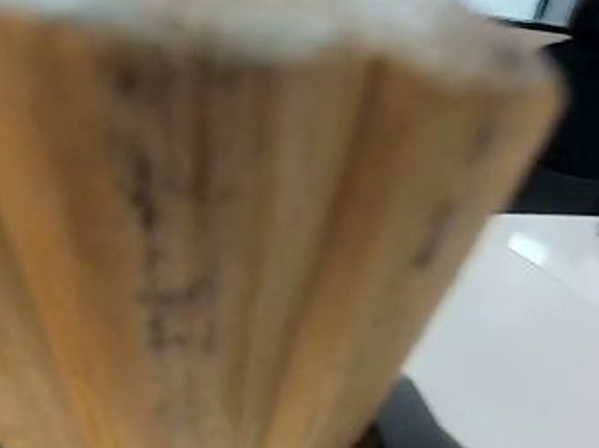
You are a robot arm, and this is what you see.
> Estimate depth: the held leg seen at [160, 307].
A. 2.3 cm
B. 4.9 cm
B
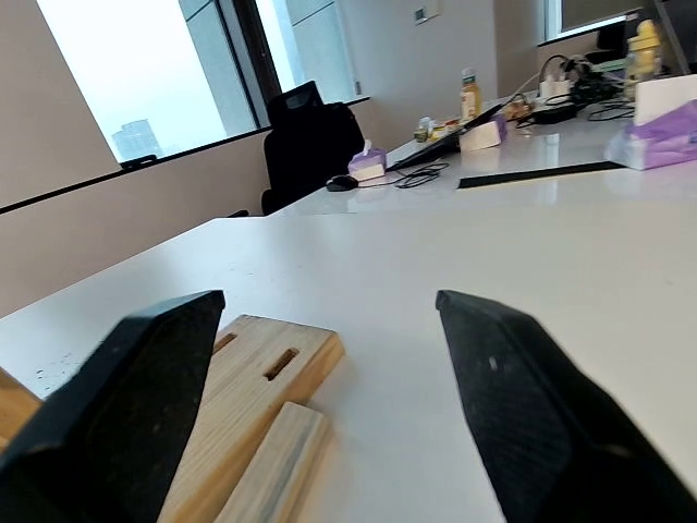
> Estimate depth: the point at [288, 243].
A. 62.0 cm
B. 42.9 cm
A
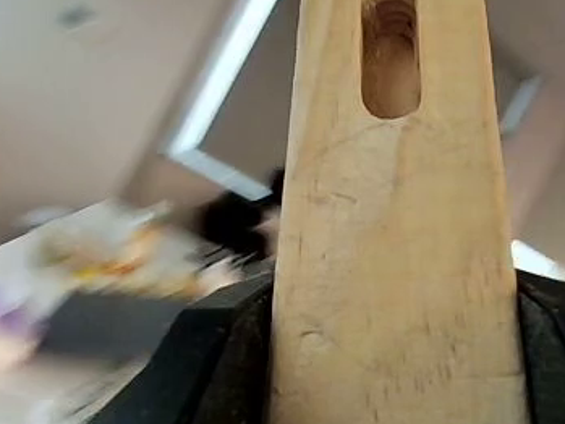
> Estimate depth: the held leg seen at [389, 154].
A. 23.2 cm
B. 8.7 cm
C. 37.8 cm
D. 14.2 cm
B
